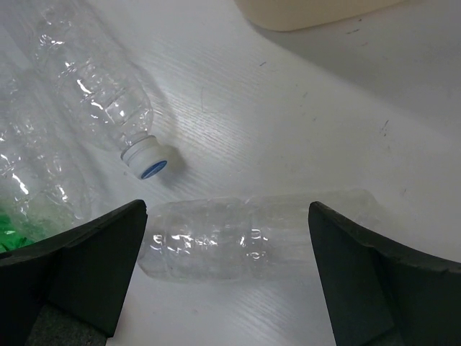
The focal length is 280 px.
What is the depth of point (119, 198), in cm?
26.5
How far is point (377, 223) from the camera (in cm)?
23.1
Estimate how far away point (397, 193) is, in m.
0.230
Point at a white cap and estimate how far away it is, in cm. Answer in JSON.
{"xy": [145, 156], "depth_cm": 21.8}
